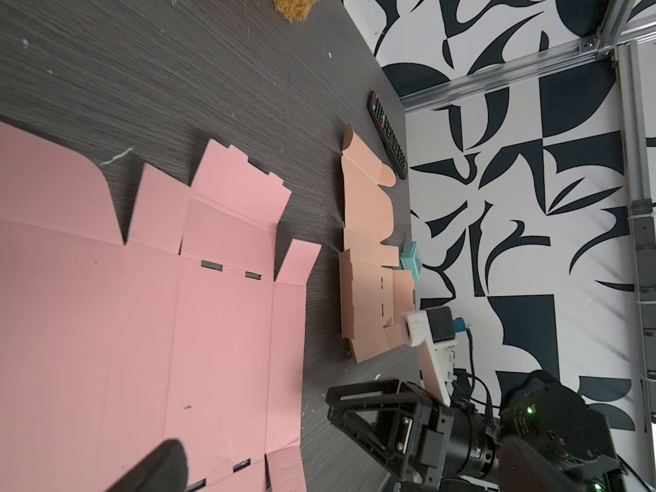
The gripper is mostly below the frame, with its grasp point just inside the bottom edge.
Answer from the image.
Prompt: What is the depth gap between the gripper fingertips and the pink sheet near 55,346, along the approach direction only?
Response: ~6.8 centimeters.

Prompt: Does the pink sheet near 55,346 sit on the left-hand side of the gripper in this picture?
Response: Yes.

